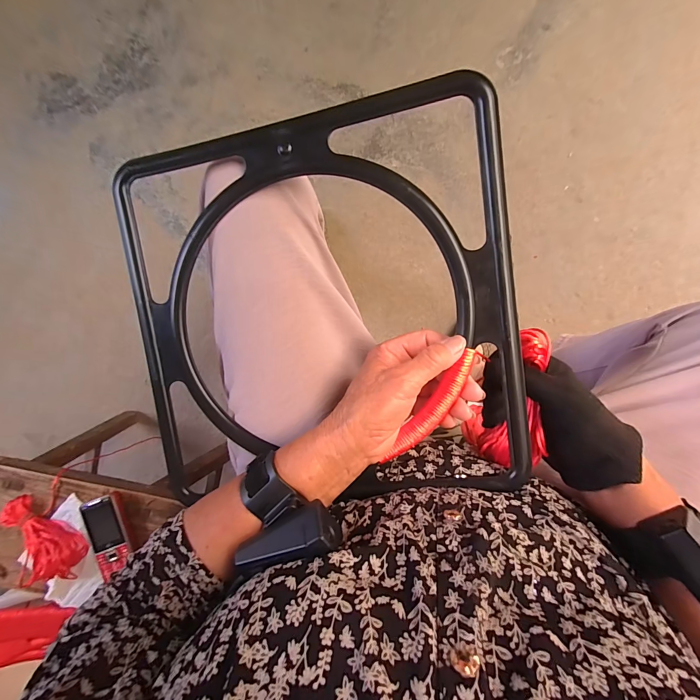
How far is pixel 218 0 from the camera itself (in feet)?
3.010

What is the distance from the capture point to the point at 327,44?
2.850 ft

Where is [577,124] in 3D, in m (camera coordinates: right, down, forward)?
(0.561, -0.556, 0.813)

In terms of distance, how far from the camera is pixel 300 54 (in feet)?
2.868

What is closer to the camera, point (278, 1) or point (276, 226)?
point (276, 226)

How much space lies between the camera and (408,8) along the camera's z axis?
0.851 metres

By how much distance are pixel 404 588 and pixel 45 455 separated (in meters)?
0.715

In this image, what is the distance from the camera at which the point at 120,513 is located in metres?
0.495

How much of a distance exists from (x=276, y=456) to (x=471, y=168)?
86.0 cm

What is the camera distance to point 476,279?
26.0 cm

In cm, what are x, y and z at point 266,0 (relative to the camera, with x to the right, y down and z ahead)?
(-22.7, -94.8, 89.4)

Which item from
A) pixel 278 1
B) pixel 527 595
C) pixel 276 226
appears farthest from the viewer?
pixel 278 1

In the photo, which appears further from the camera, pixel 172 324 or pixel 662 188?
pixel 662 188

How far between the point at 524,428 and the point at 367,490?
14.1cm

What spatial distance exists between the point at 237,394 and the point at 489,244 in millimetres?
251

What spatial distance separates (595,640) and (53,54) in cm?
163.7

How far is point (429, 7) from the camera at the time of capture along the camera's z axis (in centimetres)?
85.0

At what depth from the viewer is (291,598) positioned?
179 mm

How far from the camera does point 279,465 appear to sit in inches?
10.06

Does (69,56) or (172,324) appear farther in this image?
(69,56)

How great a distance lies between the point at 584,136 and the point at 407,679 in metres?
1.091

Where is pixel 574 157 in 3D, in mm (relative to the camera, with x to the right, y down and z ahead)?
(552, -474, 809)

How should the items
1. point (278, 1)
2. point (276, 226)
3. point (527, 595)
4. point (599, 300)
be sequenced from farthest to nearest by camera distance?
1. point (278, 1)
2. point (599, 300)
3. point (276, 226)
4. point (527, 595)
